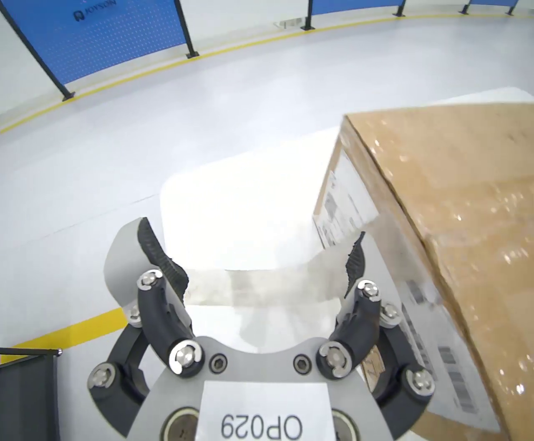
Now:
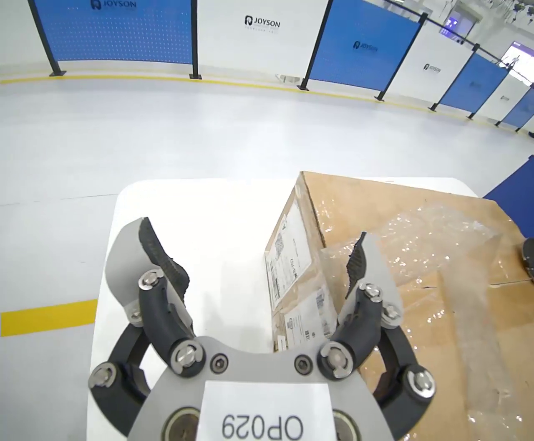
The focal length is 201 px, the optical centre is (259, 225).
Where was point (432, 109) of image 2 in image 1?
[463, 12]
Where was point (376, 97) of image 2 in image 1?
[395, 14]
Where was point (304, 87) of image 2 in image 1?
[309, 27]
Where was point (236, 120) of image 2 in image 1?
[245, 88]
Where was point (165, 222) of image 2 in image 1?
[208, 209]
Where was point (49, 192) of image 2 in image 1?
[99, 208]
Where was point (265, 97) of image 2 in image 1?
[269, 52]
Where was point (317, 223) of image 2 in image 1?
[379, 170]
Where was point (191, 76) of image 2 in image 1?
[188, 55]
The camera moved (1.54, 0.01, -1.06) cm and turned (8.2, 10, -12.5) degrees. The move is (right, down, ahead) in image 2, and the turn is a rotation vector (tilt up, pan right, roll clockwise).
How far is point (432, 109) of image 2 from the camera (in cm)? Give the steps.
Same point in image 1: (463, 12)
Lens distortion: too large to triangulate
Estimated depth ≈ 337.4 cm
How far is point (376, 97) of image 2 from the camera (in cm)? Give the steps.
Same point in image 1: (395, 14)
Lens distortion: too large to triangulate
Estimated depth ≈ 301.5 cm
